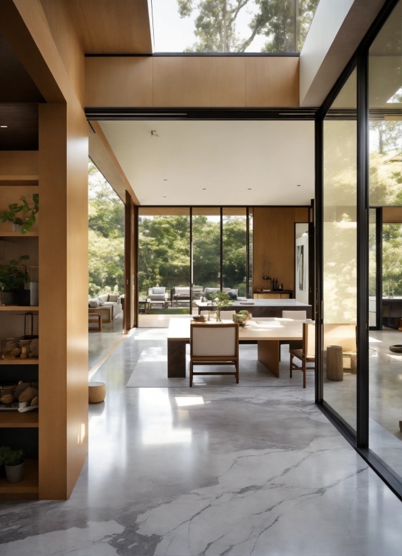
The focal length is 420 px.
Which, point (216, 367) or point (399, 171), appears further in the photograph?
point (216, 367)

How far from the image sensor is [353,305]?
342cm

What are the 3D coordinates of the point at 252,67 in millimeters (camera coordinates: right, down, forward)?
(433, -1771, 3568)

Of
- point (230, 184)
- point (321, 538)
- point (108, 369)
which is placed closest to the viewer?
point (321, 538)

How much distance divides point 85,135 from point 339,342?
2773 mm

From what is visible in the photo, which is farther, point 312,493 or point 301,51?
point 301,51

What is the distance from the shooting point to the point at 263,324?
6.46m

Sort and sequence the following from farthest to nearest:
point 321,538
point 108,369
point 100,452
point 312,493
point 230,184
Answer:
1. point 230,184
2. point 108,369
3. point 100,452
4. point 312,493
5. point 321,538

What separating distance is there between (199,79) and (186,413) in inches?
124

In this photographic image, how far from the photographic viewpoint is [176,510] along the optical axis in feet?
8.19

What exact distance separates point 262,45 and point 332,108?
82 centimetres

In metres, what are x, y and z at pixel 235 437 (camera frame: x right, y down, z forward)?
(0.29, 1.38, 3.67)

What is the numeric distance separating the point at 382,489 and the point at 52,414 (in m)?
2.16

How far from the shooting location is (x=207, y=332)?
5.27 meters

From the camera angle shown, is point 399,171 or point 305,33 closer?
point 399,171

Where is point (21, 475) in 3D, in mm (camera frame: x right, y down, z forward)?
(-1180, 1304, 2799)

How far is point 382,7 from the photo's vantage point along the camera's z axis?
2520mm

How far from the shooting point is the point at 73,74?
305cm

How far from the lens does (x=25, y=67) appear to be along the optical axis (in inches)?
87.6

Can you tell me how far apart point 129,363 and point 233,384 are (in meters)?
2.04

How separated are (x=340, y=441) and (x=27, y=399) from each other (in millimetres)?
2486

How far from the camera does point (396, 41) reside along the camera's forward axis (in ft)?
8.25

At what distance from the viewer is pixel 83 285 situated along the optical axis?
3.29m
